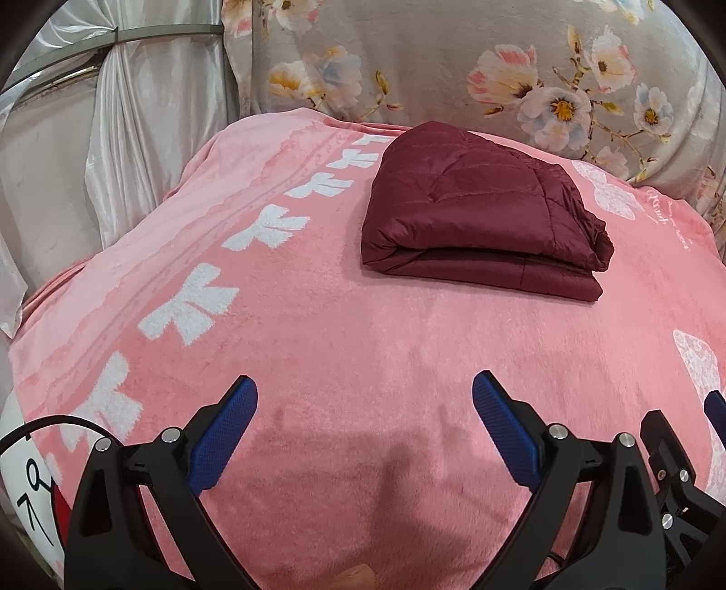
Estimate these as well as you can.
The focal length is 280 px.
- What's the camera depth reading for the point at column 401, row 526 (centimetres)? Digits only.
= 10.9
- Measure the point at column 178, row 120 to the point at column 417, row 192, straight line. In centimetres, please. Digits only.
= 65.4
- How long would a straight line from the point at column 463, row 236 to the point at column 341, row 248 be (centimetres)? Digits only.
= 13.6
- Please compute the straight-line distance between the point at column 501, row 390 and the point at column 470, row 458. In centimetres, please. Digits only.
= 7.3
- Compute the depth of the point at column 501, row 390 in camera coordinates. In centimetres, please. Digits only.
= 9.3
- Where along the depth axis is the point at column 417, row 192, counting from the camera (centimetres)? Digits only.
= 24.2
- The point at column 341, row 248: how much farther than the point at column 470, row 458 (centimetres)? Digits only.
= 16.6
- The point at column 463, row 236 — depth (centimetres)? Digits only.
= 21.6
